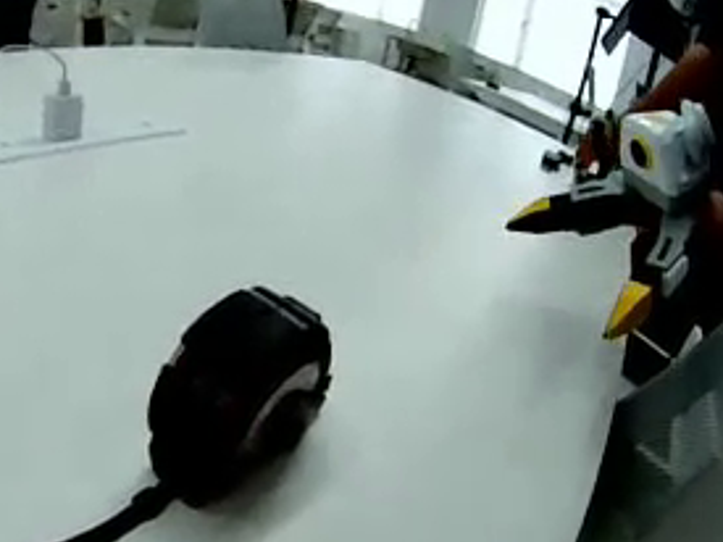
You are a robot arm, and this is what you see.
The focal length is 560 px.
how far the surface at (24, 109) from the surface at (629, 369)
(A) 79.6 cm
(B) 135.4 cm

A

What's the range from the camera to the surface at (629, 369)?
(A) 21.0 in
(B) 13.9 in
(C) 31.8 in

A

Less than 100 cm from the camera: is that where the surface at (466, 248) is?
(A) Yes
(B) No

A

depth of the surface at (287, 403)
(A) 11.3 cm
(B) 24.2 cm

B

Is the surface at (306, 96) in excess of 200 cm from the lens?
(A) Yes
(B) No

B

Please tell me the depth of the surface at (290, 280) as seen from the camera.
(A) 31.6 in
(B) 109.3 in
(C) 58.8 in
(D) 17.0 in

D

